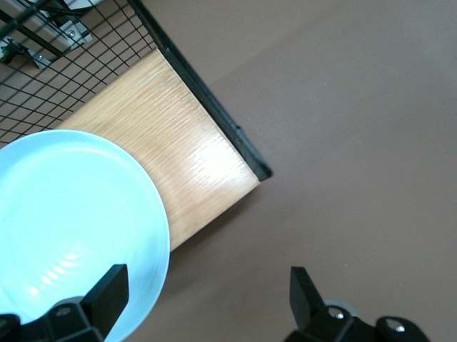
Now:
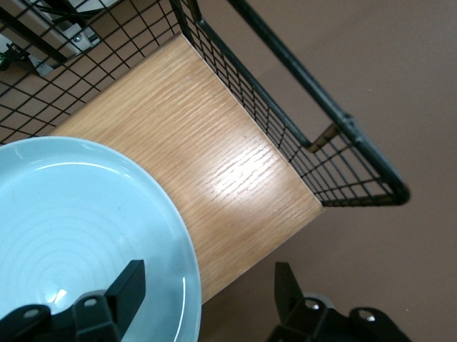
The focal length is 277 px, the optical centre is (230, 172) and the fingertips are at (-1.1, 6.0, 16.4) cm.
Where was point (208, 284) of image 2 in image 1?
[176, 235]
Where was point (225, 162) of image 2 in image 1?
[189, 148]
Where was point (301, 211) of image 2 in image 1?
[243, 184]
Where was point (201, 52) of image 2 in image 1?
[171, 64]
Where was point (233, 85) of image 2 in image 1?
[195, 90]
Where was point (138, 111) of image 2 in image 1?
[125, 109]
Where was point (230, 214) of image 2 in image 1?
[193, 186]
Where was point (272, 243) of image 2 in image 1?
[222, 206]
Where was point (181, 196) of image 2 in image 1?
[157, 173]
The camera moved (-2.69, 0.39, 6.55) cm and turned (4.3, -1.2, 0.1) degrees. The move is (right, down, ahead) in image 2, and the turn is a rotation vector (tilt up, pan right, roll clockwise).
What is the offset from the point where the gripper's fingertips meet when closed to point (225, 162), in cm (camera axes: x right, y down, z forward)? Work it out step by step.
Match in image 1: (189, 148)
Lens distortion: small
With the camera's turn undone = (189, 148) rotated by (-4.3, 1.2, -0.1) degrees = (195, 169)
Shift in x = 195 - 225 = -30 px
Pixels from centre = 195 - 230 = -35 px
Depth = (focal length * move right - pixels from centre * move ahead) / shift = (277 * (-2.69) - (-35) * 6.55) / (-30) = (-745.13 - (-229.25)) / (-30) = -515.88 / (-30) = 17.2 cm
Right of the camera = (x - centre x) * depth / focal length = (225 - 230) * 17.2 / 277 = -0.3 cm
Down from the camera = (y - centre y) * depth / focal length = (162 - 172) * 17.2 / 277 = -0.6 cm
Offset = (right, down, depth) - fingertips = (-0.3, -0.6, 17.2) - (-1.1, 6.0, 16.4) = (0.8, -6.6, 0.8) cm
Between the fingers? no
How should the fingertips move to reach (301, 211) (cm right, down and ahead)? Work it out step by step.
Match in image 1: (243, 184)
Lens distortion: small
With the camera's turn undone = (243, 184) rotated by (-4.3, 1.2, -0.1) degrees = (249, 205)
Shift in x = 249 - 301 = -52 px
Pixels from centre = 249 - 230 = 19 px
Depth = (focal length * move right - pixels from centre * move ahead) / shift = (277 * (-2.69) - 19 * 6.55) / (-52) = (-745.13 - 124.45) / (-52) = -869.58 / (-52) = 16.7 cm
Right of the camera = (x - centre x) * depth / focal length = (301 - 230) * 16.7 / 277 = 4.3 cm
Down from the camera = (y - centre y) * depth / focal length = (211 - 172) * 16.7 / 277 = 2.4 cm
Offset = (right, down, depth) - fingertips = (4.3, 2.4, 16.7) - (-1.1, 6.0, 16.4) = (5.4, -3.6, 0.3) cm
Between the fingers? no
